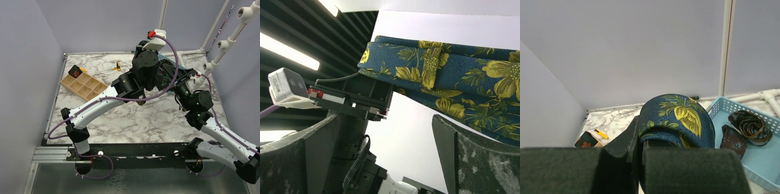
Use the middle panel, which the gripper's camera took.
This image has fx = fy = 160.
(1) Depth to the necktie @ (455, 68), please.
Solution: 0.17 metres.
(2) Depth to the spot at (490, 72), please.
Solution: 0.16 metres.
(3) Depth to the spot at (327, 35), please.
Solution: 2.09 metres.
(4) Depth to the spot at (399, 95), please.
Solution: 0.84 metres.
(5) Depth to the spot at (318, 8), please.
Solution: 1.88 metres.
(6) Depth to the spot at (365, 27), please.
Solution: 2.82 metres.
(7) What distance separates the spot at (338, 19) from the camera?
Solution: 2.21 metres.
